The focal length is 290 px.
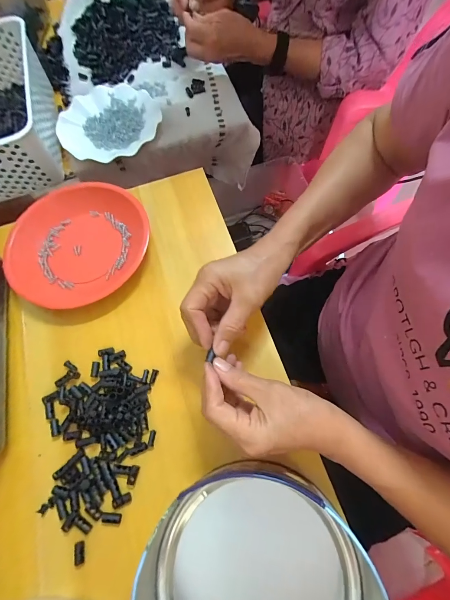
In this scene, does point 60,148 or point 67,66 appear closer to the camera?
point 60,148

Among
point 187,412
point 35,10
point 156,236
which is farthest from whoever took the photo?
point 35,10

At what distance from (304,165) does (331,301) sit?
0.461m

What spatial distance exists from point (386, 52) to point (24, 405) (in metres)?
0.760

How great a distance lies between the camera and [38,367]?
1.164ft

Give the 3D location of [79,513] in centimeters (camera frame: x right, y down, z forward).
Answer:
(-14.9, 21.9, 29.5)

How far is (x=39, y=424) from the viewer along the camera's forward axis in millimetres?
332

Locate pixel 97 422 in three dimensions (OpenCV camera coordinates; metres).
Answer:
(-0.141, 0.135, 0.317)

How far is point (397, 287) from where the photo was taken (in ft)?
0.792

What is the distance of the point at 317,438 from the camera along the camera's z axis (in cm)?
24.7

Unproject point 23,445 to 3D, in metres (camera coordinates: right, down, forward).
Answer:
(-0.231, 0.166, 0.328)

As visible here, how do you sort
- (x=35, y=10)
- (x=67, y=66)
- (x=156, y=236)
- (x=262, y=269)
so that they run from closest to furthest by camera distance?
(x=262, y=269)
(x=156, y=236)
(x=67, y=66)
(x=35, y=10)

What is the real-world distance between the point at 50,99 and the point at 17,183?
0.708 ft

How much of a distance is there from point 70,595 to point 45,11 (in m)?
1.125

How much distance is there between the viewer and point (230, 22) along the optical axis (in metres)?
0.483

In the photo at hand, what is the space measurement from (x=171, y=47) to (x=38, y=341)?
65.7cm

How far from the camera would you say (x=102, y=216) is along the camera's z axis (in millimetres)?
435

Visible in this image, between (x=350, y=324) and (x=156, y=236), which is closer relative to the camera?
(x=350, y=324)

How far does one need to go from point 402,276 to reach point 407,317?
0.034 m

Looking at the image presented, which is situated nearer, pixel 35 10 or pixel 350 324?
pixel 350 324

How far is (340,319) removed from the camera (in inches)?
15.42

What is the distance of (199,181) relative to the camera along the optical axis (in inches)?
17.84

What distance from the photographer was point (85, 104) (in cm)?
55.7
